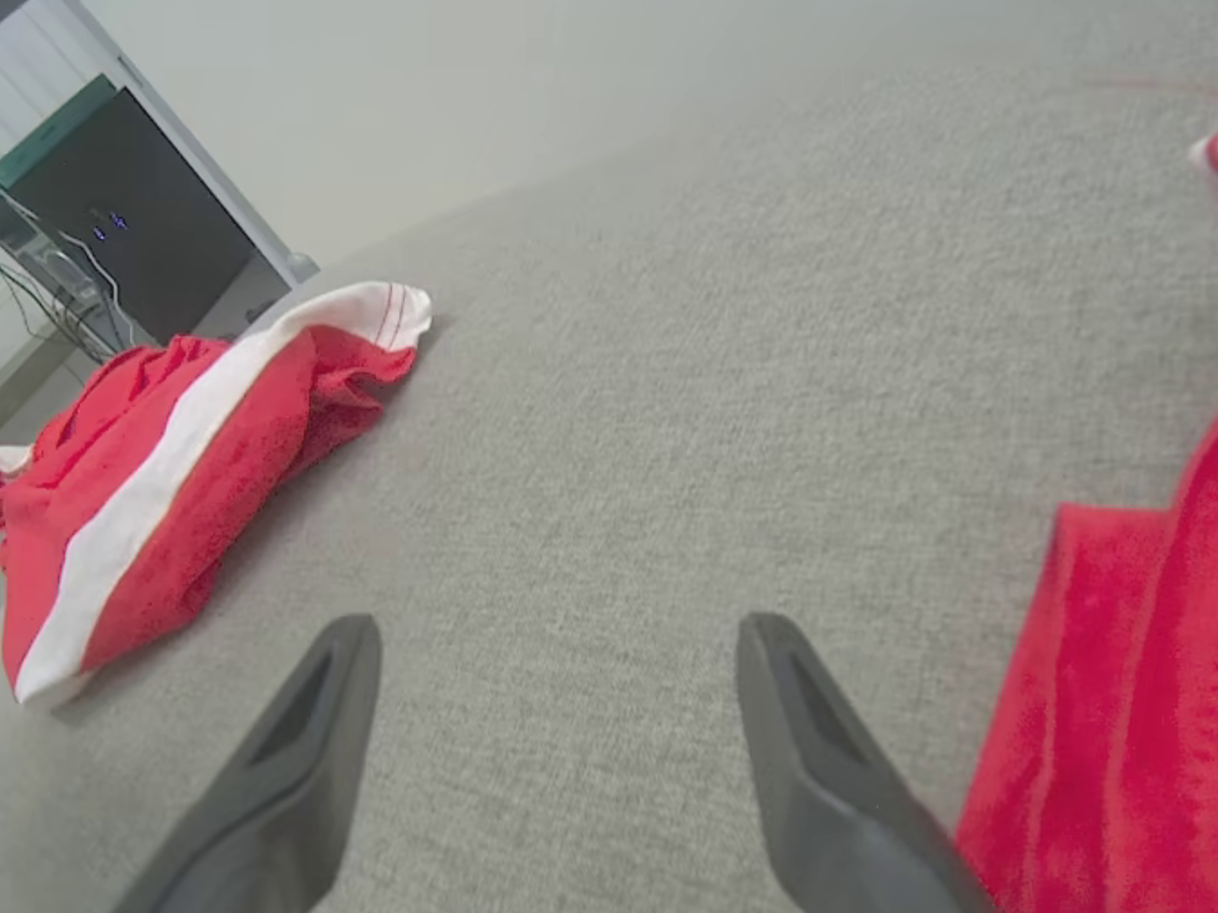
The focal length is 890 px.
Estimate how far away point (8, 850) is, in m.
0.280
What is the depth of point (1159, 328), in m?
0.156
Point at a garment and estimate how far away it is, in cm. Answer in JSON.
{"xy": [120, 501], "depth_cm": 29.2}
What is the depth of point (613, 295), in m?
0.282
